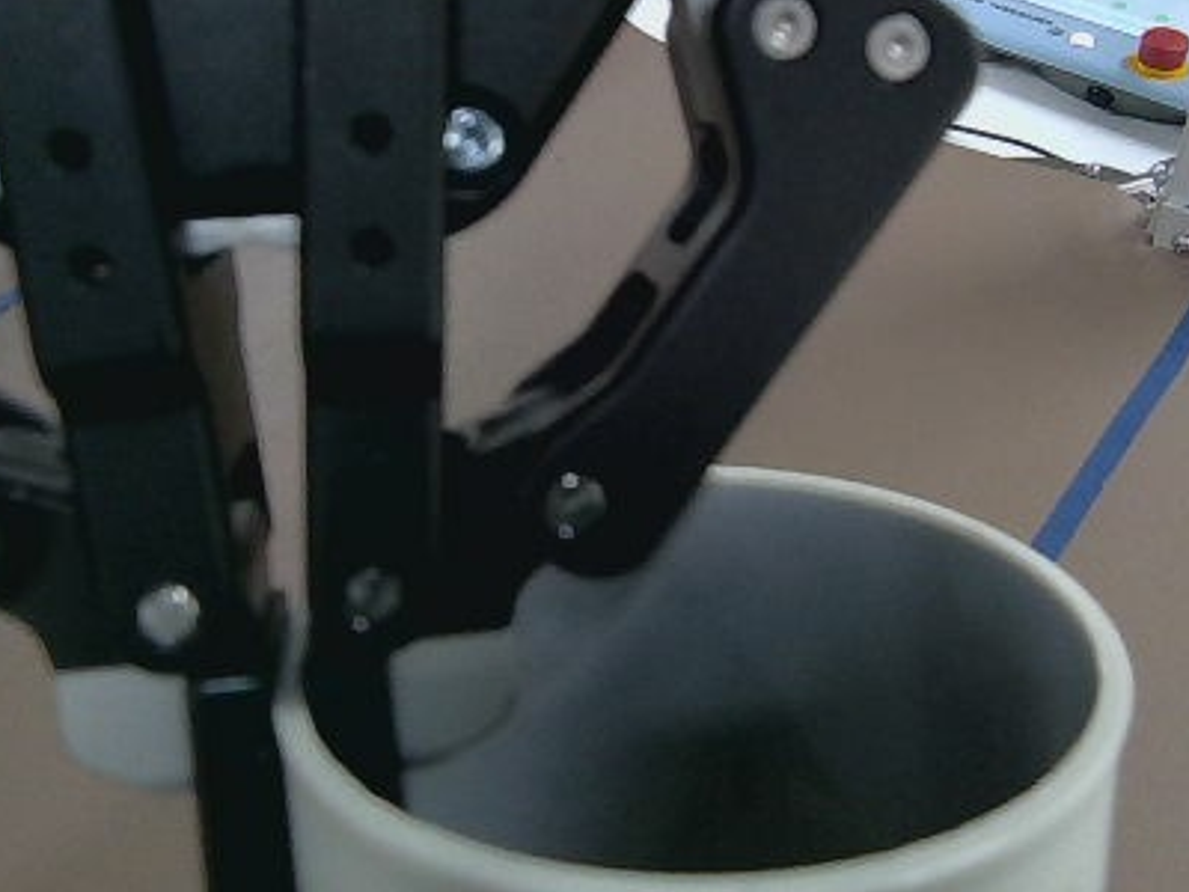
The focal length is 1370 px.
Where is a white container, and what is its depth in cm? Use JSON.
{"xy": [848, 703], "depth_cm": 16.3}
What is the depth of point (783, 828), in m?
0.167
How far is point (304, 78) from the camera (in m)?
0.109
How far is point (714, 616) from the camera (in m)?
0.165
